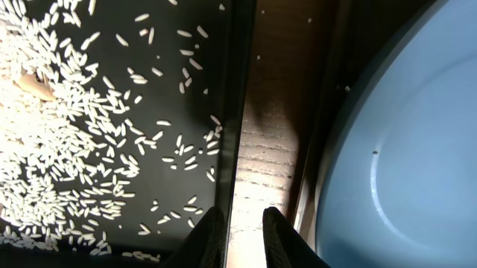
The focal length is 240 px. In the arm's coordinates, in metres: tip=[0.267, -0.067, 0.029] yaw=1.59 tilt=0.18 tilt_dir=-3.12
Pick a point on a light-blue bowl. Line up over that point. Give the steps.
Light-blue bowl: pixel (396, 219)
Going straight down, the gripper lands at: (238, 175)
Error right in the picture: about 0.090 m
Error up in the picture: about -0.024 m
Picture right, in the arm's axes = (cos(yaw), sin(yaw)) = (cos(1.59), sin(1.59)) = (-0.019, 1.000)
Picture up, in the arm's axes = (-sin(yaw), cos(yaw)) = (-1.000, -0.019)
Move = error right * picture right + error up * picture up = 0.090 * (-0.019, 1.000) + (-0.024) * (-1.000, -0.019) = (0.022, 0.090) m
Goal = tip + move = (0.267, -0.067) + (0.022, 0.090) = (0.289, 0.023) m
Distance to move = sqrt(0.022^2 + 0.090^2) = 0.093 m
Lined up to begin with (within 0.02 m)? 0.093 >= 0.02, so no
